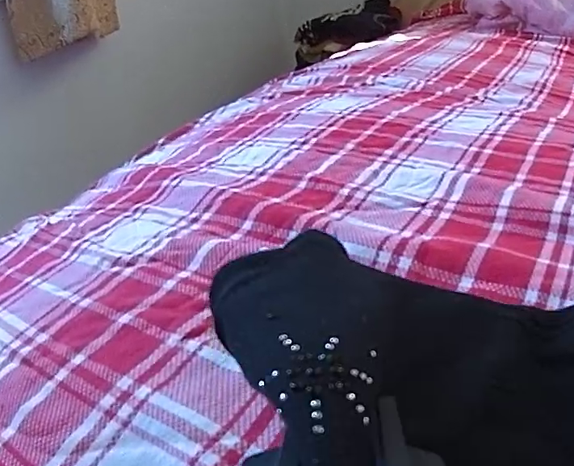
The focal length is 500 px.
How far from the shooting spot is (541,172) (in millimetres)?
391

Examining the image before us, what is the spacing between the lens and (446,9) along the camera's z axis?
4.820 ft

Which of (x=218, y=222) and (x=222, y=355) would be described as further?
(x=218, y=222)

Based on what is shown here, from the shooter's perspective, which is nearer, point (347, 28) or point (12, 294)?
point (12, 294)

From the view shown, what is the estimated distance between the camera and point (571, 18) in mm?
954

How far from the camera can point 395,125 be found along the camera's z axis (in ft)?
1.708

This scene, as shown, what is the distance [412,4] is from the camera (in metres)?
1.646

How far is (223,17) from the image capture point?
164.5 cm

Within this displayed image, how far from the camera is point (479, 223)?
0.340 meters

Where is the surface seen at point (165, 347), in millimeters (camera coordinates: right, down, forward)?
(-70, 63, 270)

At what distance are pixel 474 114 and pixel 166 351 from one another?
0.442 m

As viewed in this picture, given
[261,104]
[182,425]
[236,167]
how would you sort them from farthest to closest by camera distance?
1. [261,104]
2. [236,167]
3. [182,425]

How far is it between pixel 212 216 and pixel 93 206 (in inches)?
6.16

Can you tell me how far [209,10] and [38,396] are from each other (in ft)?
5.235

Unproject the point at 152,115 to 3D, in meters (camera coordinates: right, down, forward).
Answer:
(-0.424, -0.373, 1.493)

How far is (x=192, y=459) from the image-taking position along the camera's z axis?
7.98 inches

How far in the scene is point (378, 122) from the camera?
20.86 inches

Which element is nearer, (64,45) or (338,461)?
(338,461)

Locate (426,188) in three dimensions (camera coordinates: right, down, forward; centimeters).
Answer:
(11.4, -3.8, 39.5)

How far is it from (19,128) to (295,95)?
854 mm

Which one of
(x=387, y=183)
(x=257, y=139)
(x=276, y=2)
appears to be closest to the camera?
(x=387, y=183)

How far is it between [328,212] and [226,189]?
100 mm

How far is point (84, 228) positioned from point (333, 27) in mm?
1309
